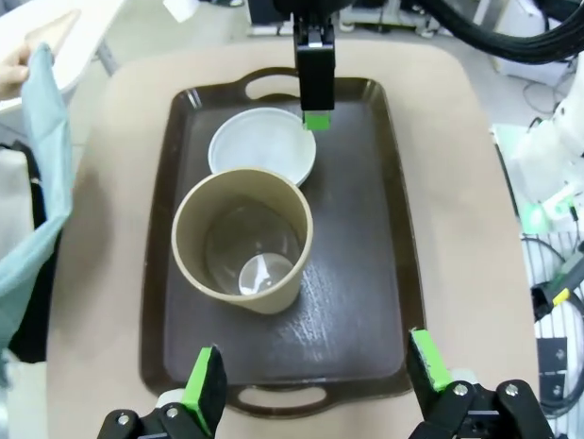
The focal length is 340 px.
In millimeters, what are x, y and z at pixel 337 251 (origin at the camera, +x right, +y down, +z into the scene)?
(49, 34, 366)

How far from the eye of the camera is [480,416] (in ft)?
0.261

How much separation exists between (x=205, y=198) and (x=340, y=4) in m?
0.174

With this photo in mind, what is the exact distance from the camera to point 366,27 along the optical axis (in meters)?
1.830

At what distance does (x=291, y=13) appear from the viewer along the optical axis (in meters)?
0.230

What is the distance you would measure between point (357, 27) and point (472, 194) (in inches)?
72.15

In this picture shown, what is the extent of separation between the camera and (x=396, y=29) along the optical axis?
6.021ft

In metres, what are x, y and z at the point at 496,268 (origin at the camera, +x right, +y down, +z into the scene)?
(0.242, 0.057, 0.353)

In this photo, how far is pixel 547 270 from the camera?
1.620 ft

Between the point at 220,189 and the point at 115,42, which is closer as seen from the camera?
the point at 220,189

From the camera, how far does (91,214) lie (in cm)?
39.5

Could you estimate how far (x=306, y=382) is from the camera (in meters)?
0.315

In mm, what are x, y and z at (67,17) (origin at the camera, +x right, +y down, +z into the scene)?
(-558, -502, 612)

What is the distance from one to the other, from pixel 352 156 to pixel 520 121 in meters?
1.740

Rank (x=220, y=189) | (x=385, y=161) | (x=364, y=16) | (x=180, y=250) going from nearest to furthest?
(x=180, y=250) < (x=220, y=189) < (x=385, y=161) < (x=364, y=16)

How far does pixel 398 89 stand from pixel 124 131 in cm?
40.2

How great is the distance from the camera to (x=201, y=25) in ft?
6.083

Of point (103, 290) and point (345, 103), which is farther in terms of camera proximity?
point (345, 103)

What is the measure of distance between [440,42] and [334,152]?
1934 millimetres

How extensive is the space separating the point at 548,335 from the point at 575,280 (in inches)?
4.14

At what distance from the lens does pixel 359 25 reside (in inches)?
72.32

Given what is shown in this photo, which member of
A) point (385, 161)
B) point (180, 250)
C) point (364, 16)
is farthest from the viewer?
point (364, 16)
